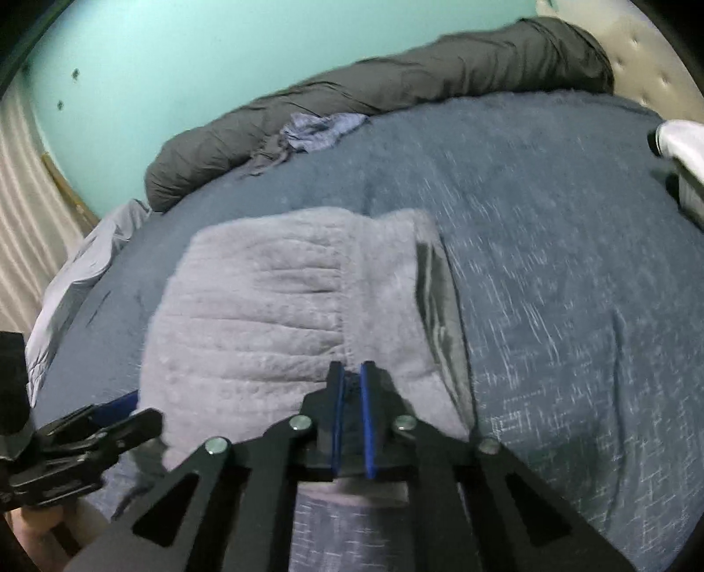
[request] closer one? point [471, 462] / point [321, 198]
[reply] point [471, 462]
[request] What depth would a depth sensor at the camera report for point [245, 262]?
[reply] 0.174 m
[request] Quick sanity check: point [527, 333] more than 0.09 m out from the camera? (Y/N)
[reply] Y
